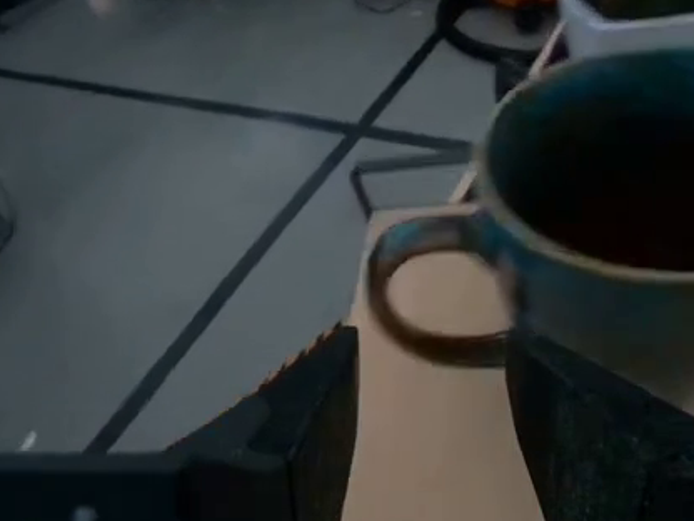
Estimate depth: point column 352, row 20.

about 276.4 cm

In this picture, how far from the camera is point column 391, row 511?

about 24.5 cm

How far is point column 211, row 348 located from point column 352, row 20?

about 192.7 cm

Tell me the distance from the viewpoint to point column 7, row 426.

about 161.9 cm

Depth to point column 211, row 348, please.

about 160.3 cm

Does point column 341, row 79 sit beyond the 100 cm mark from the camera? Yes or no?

yes

